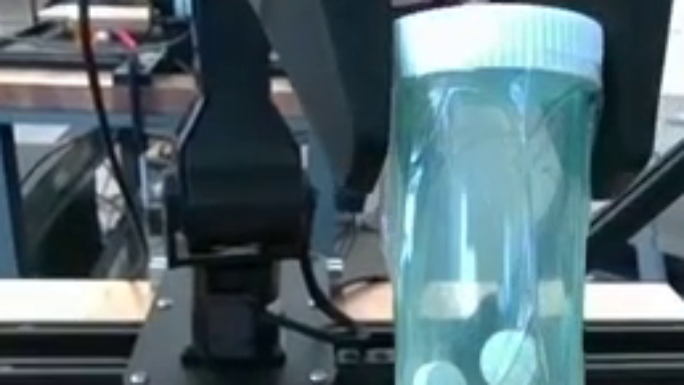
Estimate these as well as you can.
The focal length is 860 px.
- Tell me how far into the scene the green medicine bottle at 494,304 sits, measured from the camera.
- 94 millimeters
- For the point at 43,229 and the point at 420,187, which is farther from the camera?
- The point at 43,229
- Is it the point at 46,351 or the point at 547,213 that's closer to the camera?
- The point at 547,213
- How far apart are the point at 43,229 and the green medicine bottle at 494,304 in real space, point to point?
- 1915 millimeters
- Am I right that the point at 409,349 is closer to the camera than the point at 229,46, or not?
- Yes
